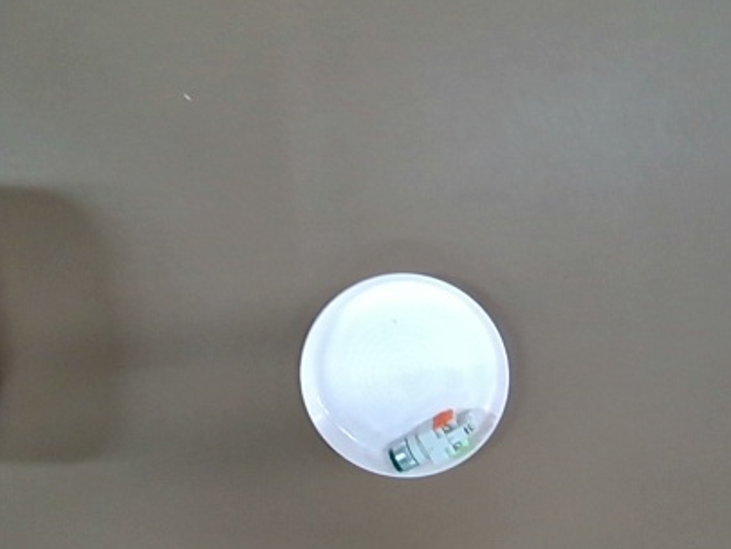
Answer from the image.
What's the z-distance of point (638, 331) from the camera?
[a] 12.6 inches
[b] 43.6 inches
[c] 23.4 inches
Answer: [c]
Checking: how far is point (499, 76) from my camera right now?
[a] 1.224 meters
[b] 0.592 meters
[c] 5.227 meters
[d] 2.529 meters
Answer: [b]
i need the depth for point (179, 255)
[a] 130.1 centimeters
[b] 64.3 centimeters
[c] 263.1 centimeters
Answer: [b]
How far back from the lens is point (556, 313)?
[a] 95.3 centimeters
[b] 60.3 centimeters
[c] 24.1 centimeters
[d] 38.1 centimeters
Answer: [b]
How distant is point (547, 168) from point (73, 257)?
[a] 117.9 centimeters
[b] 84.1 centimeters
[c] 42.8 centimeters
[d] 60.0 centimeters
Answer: [c]
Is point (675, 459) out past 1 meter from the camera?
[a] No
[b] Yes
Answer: [a]
